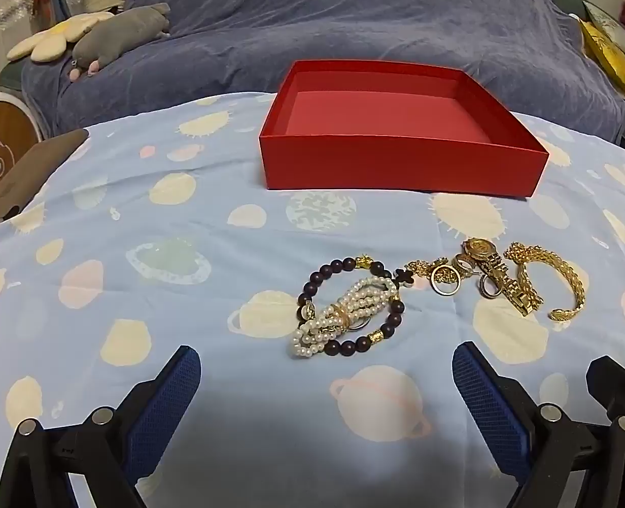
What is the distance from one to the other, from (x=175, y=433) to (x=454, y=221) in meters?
0.233

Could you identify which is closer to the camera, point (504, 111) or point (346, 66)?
point (504, 111)

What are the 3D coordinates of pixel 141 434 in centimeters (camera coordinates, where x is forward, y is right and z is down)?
(6.5, -4.6, 4.7)

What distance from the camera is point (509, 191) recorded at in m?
0.235

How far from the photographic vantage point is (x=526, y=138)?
0.763 feet

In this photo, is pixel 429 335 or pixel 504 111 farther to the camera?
pixel 504 111

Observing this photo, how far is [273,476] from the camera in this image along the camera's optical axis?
11.6 cm

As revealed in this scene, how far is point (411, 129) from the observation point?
324mm

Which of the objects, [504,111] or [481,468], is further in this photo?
[504,111]

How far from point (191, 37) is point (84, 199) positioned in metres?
0.924

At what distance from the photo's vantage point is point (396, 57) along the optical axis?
699 mm

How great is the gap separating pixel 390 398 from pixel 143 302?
0.158 meters

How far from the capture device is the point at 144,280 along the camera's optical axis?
0.634 feet

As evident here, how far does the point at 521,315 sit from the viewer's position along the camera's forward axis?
0.167m

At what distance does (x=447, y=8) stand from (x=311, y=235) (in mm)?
1246

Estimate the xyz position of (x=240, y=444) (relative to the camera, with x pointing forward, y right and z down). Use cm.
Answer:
(12.6, -3.5, 8.9)

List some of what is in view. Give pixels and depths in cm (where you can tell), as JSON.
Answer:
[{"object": "bundled pearl strand", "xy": [340, 316]}, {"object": "gold link watch", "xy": [499, 271], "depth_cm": 18.3}, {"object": "red box", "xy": [403, 159], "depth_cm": 22.6}, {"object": "woven gold cuff", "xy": [559, 285], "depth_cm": 18.0}, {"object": "planet-print cloth", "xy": [123, 234], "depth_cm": 22.5}]

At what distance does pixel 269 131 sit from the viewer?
24.7cm
